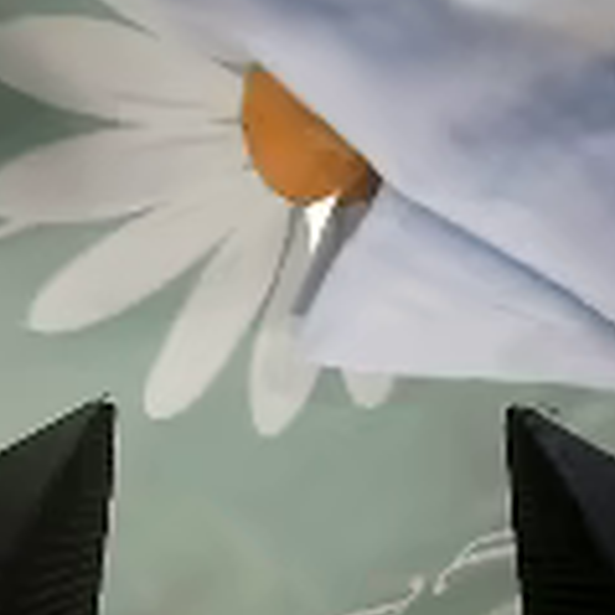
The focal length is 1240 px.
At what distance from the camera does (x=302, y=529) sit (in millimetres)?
239

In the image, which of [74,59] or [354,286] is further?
[354,286]

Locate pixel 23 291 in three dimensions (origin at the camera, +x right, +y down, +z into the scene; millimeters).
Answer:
(-43, -2, 188)

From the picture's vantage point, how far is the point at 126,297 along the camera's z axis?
198 millimetres

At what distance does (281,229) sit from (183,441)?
0.134 feet

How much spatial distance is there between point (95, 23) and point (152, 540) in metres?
0.093

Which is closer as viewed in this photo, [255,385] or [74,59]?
[74,59]

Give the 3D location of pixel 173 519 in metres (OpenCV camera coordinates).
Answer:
(-0.024, 0.038, 0.222)

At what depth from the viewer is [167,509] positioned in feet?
0.724

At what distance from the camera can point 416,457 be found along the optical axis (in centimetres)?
24.6

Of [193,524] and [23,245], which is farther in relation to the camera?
[193,524]

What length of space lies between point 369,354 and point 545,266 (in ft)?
0.131

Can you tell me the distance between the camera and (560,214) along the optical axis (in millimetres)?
237

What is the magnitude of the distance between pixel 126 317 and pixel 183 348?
13mm

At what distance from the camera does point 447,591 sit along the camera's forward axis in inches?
10.56

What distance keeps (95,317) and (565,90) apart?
96mm

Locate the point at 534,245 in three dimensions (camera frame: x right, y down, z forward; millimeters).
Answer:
(43, -12, 236)

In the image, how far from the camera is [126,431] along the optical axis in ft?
0.685

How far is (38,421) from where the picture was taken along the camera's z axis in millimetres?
199

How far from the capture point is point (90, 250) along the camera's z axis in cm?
19.1

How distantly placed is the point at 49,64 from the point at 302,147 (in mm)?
46
